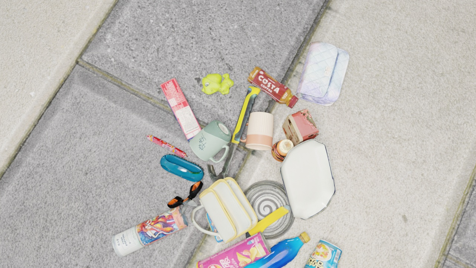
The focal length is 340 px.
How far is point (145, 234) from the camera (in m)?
0.985
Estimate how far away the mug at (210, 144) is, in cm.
102.2
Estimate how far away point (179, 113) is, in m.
1.070
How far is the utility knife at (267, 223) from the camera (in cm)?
102.9
